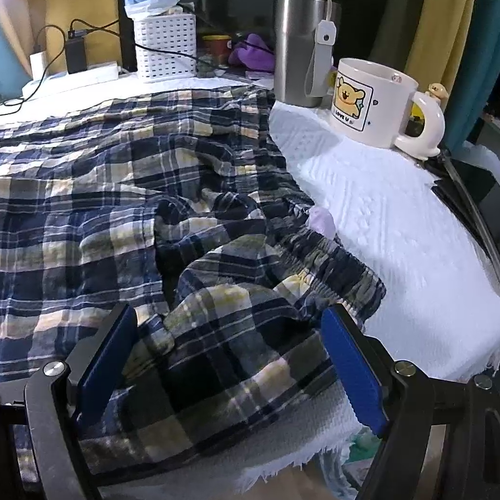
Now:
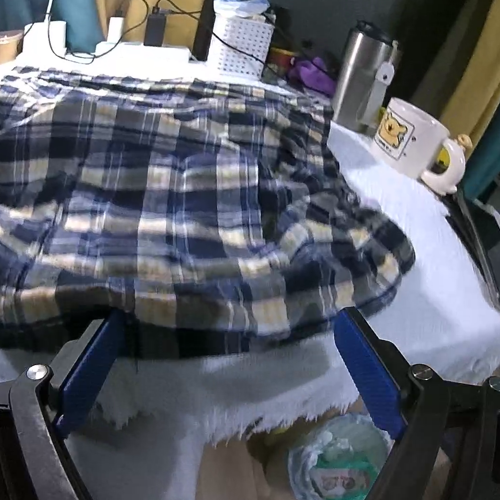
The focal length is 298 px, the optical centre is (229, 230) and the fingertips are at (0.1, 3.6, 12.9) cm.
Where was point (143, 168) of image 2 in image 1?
[38, 246]
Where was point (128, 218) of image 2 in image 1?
[30, 314]
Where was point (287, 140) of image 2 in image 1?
[205, 157]
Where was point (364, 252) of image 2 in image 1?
[306, 307]
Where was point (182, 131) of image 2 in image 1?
[76, 189]
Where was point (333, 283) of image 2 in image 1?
[246, 377]
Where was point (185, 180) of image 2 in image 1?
[82, 251]
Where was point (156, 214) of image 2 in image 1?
[56, 302]
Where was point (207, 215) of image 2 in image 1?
[108, 294]
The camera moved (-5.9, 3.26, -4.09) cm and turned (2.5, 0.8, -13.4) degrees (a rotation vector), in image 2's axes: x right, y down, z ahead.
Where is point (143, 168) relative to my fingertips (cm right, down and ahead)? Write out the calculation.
In image 1: (38, 246)
Lens distortion: too large to triangulate
Depth ~ 19.2 cm
Right of the camera ~ -5.8 cm
Down from the camera ~ -4.2 cm
Offset = (right, down, depth) - fingertips = (-5.8, -4.2, 19.2) - (0.1, 3.6, 12.9) = (-5.9, -7.8, 6.3) cm
Between the fingers? no
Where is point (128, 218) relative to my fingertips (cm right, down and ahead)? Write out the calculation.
In image 1: (30, 314)
Lens distortion: too large to triangulate
Depth ~ 16.6 cm
Right of the camera ~ -5.9 cm
Down from the camera ~ -0.7 cm
Offset = (right, down, depth) - fingertips = (-5.9, -0.7, 16.6) - (0.1, 3.6, 12.9) = (-6.0, -4.3, 3.7) cm
Between the fingers? no
